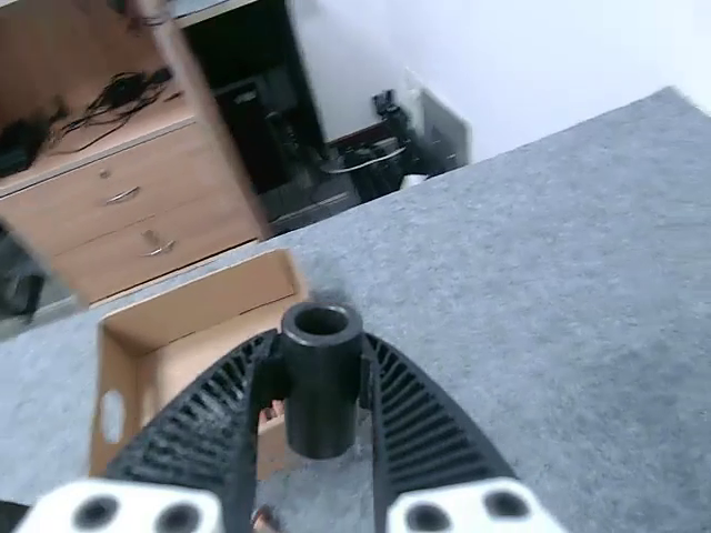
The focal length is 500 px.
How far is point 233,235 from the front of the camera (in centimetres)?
132.4

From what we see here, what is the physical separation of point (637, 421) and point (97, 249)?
46.89 inches

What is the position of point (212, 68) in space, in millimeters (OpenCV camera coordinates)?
(-353, -500, 1315)

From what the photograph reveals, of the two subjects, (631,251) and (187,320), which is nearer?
(631,251)

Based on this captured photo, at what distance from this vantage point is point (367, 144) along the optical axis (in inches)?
59.93

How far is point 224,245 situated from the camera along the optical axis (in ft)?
4.38

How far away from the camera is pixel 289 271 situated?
0.51 metres

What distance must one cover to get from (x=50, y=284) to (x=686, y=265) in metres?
1.75

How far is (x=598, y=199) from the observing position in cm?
49.6

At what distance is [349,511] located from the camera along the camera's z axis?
14.51 inches

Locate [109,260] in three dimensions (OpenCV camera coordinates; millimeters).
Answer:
(-590, 0, 1249)

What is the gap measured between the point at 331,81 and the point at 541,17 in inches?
32.01

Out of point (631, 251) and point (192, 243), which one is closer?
point (631, 251)

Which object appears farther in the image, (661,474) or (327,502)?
(327,502)

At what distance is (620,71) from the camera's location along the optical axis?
0.62 metres

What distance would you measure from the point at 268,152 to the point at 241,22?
0.36 metres

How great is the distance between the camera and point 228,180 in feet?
3.98

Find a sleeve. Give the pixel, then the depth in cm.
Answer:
(320, 379), 12.0 cm
